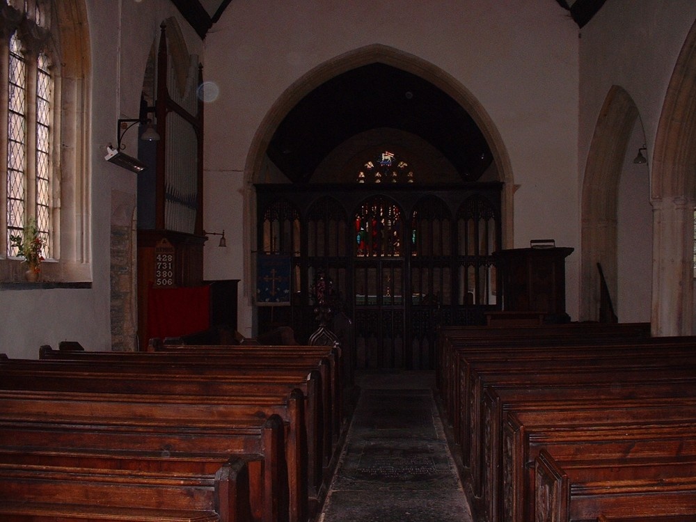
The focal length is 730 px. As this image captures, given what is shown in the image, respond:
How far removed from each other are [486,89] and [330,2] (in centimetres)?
250

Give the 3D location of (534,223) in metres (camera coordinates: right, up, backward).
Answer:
(2.57, 0.51, -10.00)

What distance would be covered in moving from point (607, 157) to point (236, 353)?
6.49 m

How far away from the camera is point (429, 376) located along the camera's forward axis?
923 cm

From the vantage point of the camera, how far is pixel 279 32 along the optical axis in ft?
33.4

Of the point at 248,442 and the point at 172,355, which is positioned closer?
the point at 248,442

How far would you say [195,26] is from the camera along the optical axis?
9688 mm

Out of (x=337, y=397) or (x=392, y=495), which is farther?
(x=337, y=397)

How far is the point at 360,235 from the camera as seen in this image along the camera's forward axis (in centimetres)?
1220

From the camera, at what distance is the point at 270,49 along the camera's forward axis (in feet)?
33.4

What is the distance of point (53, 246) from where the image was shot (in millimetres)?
5801

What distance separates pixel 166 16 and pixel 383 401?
5.09 meters

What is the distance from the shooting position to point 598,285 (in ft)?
31.6

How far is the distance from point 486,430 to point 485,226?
732cm

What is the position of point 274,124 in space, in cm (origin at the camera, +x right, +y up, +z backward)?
(-105, 196, -1043)

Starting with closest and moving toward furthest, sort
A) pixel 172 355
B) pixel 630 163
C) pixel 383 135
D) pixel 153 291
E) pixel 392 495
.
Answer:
pixel 392 495, pixel 172 355, pixel 153 291, pixel 630 163, pixel 383 135

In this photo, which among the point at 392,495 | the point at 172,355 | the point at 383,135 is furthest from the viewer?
the point at 383,135

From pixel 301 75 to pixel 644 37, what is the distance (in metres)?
4.67

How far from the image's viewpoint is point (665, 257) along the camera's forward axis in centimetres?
691

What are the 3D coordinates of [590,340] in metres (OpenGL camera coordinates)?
(1.89, -0.62, -5.64)

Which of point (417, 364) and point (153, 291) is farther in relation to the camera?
point (417, 364)

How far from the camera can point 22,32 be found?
5320 millimetres

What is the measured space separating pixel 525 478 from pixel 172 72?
7391mm
